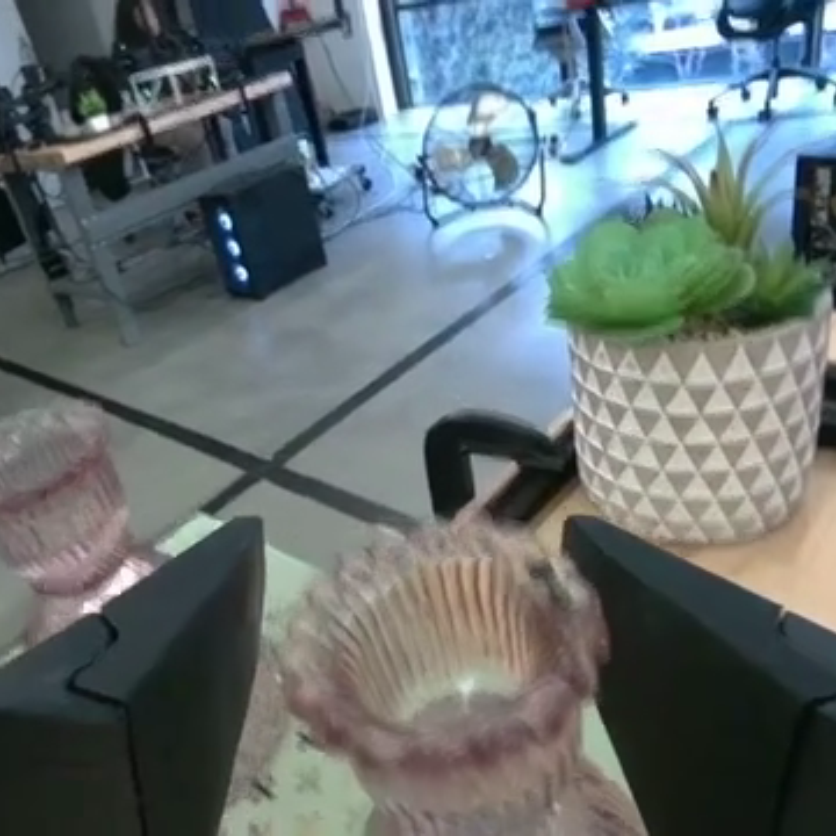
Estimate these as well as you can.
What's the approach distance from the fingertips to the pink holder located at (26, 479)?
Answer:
About 43 millimetres
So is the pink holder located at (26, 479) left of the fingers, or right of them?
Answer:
Left
